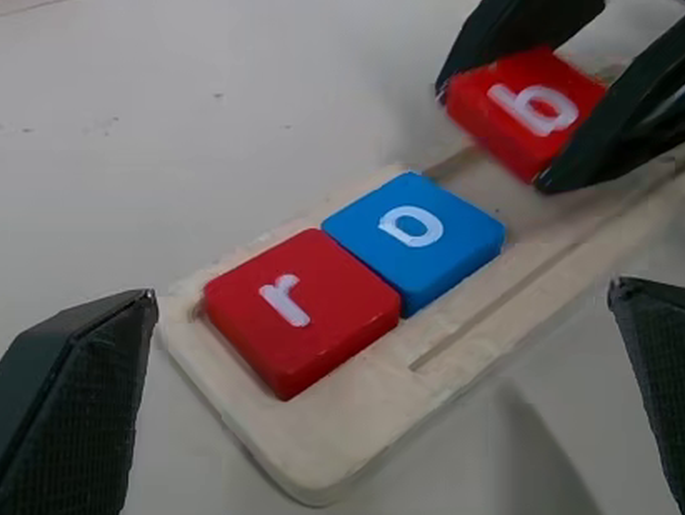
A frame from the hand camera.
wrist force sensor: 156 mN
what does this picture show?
a gripper is holding a red letter tile over a pale wooden tray that already has a red tile and a blue tile in it.

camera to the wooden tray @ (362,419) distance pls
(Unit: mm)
123 mm

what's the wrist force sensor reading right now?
156 mN

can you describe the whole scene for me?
a pale wooden tray with rounded corners sits on a whitish surface, with a red tile marked r and a blue tile marked o side by side in its slot. at the upper right, dark gripper fingers hold another red tile with a white letter on it. more dark gripper fingers poke in at the left and right edges.

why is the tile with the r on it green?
it's not green, the r tile is red.

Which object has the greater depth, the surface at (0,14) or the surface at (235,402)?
the surface at (0,14)

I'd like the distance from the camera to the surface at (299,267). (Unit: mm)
143 mm

